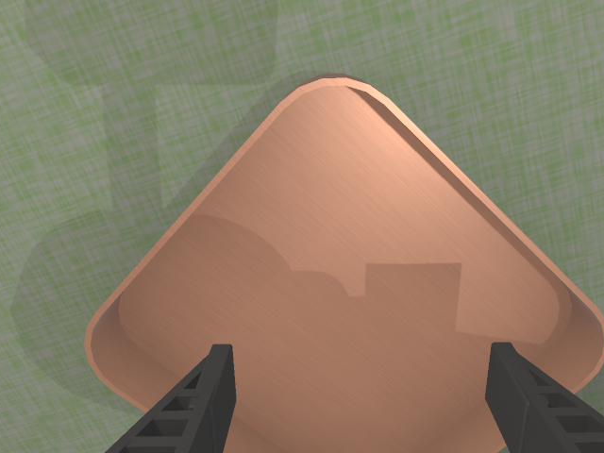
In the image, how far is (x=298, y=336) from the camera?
0.189 meters

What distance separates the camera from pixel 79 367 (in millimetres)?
202

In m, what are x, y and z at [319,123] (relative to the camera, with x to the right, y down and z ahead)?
(0.006, -0.034, 0.162)

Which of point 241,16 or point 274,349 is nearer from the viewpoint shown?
point 241,16

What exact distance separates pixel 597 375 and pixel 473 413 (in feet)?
0.174

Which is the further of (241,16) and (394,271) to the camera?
(394,271)

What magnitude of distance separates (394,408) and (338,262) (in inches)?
2.69

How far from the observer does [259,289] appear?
0.601 feet

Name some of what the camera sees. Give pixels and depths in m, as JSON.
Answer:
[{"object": "tray", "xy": [344, 290], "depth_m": 0.182}]

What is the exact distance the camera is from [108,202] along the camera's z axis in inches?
6.99

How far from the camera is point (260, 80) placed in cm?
16.1

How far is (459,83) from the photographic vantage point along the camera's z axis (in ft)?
0.520

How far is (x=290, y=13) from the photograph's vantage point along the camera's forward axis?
154mm

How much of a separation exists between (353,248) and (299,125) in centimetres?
4.7

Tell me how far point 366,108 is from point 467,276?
7.2cm

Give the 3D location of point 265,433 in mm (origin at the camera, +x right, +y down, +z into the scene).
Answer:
(-15, 85, 206)

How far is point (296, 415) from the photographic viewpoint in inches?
7.95
